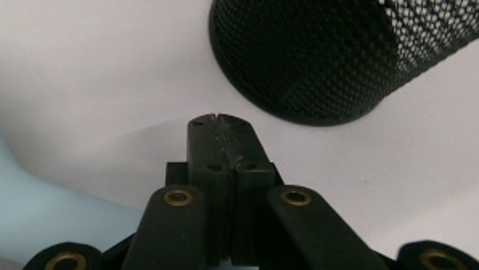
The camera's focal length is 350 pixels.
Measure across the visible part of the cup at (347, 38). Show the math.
Real size ≈ 8.4 cm
Edges: (211, 38), (474, 38)
Apparent size = 474 − 211 = 263 px
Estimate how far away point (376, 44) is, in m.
0.091
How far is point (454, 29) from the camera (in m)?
0.086
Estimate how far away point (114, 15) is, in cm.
14.3
